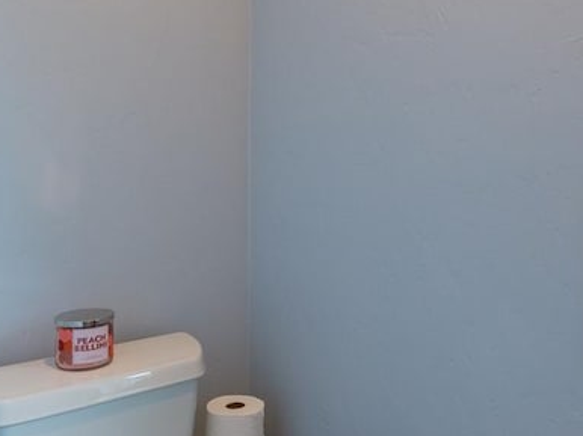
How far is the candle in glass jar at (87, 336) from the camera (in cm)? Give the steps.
Edge pixels: (84, 308), (84, 371)
Real span: about 11.1 cm
Apparent span = 371 - 308 = 63 px
Focal length: about 670 px
Distance = focal length * real span / apparent span = 670 * 11.1 / 63 = 118.0 cm
